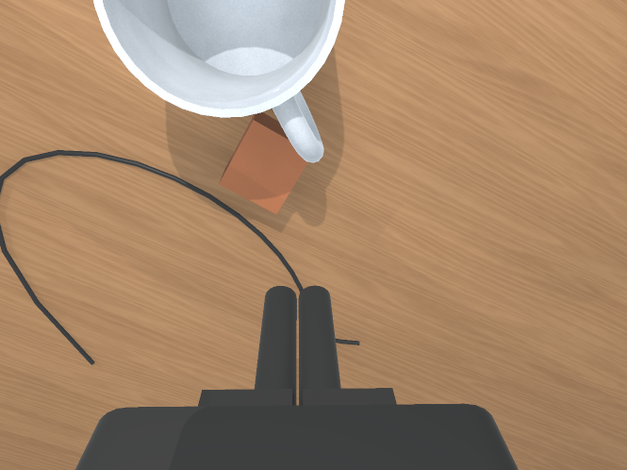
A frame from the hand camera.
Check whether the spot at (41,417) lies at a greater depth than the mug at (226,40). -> Yes
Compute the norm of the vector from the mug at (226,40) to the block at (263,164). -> 6.7 cm
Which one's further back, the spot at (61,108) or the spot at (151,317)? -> The spot at (151,317)
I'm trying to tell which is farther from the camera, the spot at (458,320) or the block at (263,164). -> The spot at (458,320)
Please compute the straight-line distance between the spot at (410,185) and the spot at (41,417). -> 32.3 cm
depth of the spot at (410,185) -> 29.0 cm
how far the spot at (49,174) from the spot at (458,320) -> 28.1 cm
